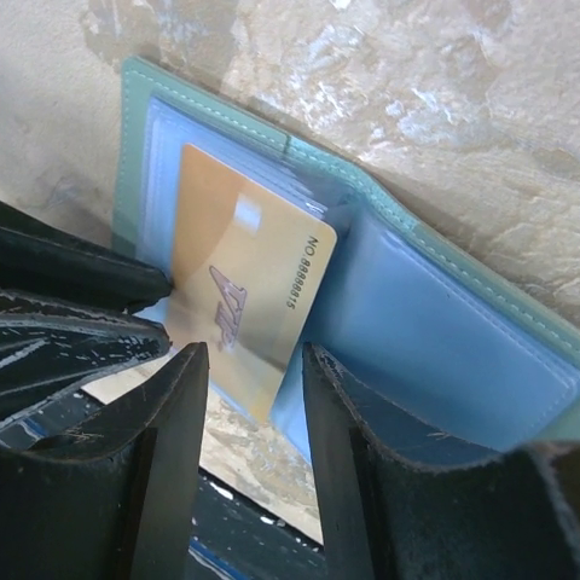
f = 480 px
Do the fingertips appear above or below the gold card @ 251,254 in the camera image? below
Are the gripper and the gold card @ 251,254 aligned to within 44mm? yes
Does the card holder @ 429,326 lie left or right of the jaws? right
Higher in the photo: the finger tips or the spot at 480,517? the finger tips
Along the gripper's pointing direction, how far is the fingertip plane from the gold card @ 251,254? about 19mm
